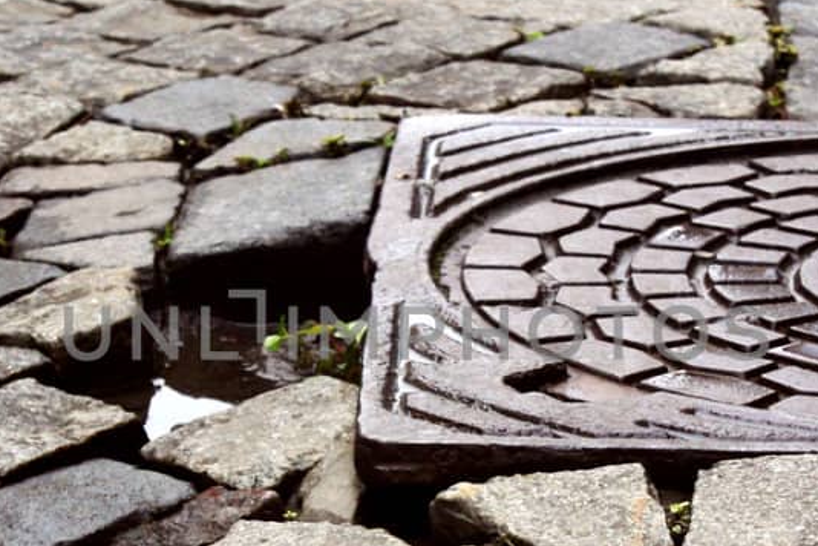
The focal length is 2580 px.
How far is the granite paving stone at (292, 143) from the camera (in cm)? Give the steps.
Edge pixels: (197, 163), (392, 130)
Physical size ≈ 34.9 cm
Size in pixels = sqrt((392 - 197)^2 + (163 - 130)^2) = 198 px
Distance from the camera = focal length * physical size / size in pixels = 2580 * 34.9 / 198 = 454.8 cm
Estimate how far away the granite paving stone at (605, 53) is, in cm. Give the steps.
Edge pixels: (508, 49), (700, 49)
Physical size ≈ 37.4 cm
Size in pixels = 700 - 508 = 192 px
Distance from the camera = focal length * physical size / size in pixels = 2580 * 37.4 / 192 = 502.6 cm
